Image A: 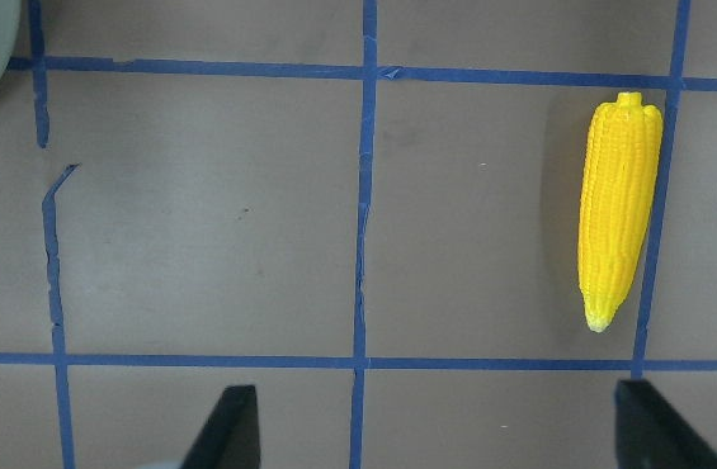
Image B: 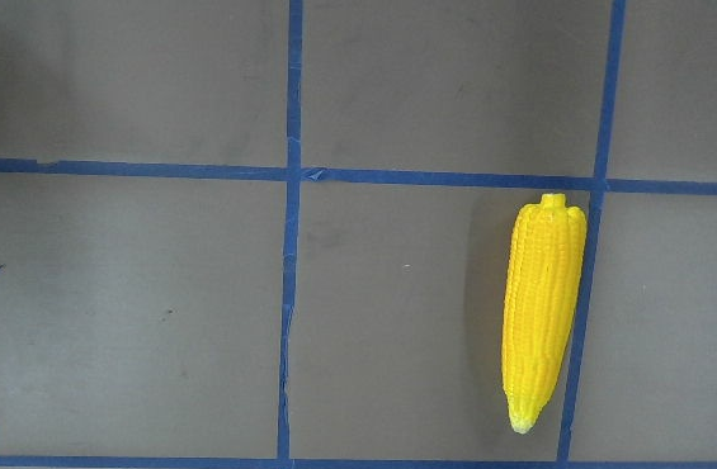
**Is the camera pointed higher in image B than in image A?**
yes

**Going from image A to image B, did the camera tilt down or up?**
up

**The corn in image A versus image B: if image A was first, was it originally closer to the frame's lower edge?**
no

